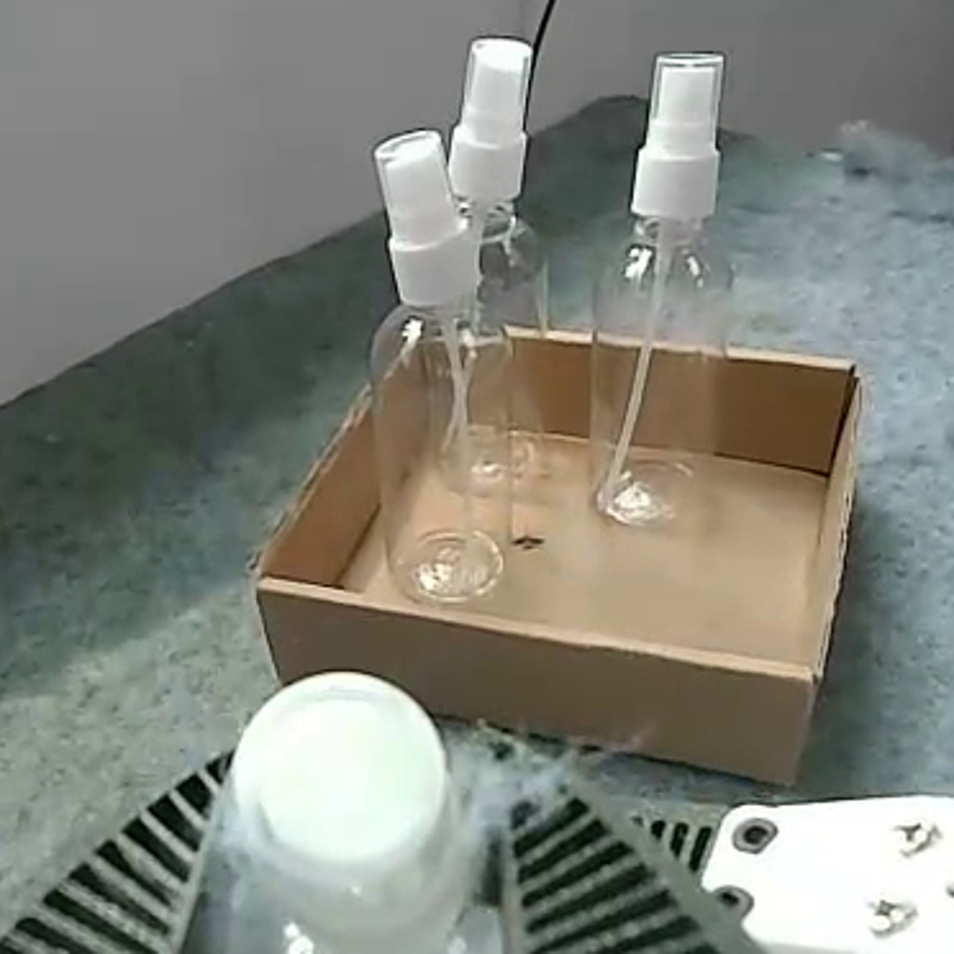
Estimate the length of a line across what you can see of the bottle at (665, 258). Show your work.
Real size ~ 14.7 cm
Opposite edges: (649, 523), (678, 54)
Apparent size = sqrt((678 - 649)**2 + (523 - 54)**2) = 470 px
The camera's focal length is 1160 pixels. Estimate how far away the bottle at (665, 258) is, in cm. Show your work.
Distance = focal length * real size / apparent size = 1160 * 14.7 / 470 = 36.3 cm
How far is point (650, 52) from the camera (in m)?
0.71
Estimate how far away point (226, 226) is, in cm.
54.6
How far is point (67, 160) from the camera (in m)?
0.48
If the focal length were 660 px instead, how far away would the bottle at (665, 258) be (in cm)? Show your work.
Distance = focal length * real size / apparent size = 660 * 14.7 / 470 = 20.6 cm
